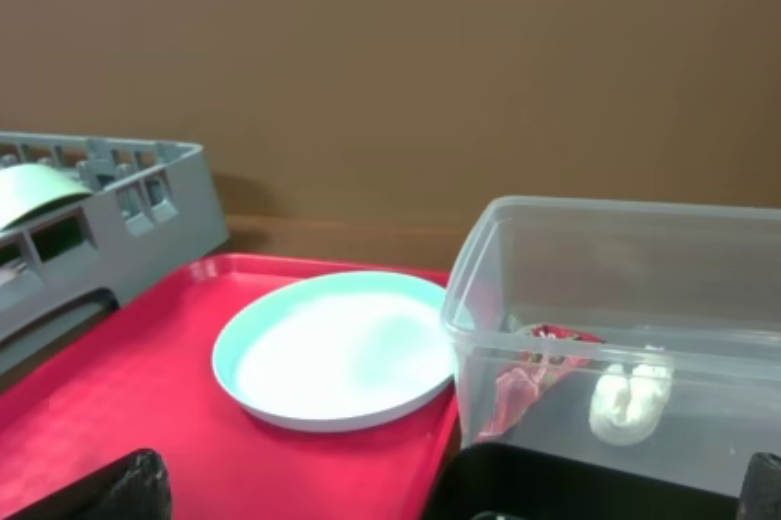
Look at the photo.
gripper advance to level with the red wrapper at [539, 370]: 16.2 centimetres.
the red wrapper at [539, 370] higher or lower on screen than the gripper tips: Higher.
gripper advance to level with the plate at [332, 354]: 29.9 centimetres.
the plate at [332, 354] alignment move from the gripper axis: Left 9.2 centimetres; down 17.3 centimetres.
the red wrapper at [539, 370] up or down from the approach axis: Down.
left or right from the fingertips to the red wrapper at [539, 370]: Right.
